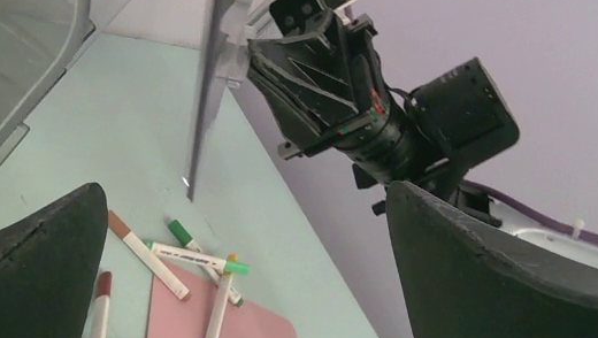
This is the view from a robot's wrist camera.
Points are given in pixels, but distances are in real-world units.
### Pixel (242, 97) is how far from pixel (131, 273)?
19.4 inches.

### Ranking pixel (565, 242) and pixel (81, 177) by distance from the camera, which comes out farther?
Pixel (81, 177).

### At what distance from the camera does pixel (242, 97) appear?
35.7 inches.

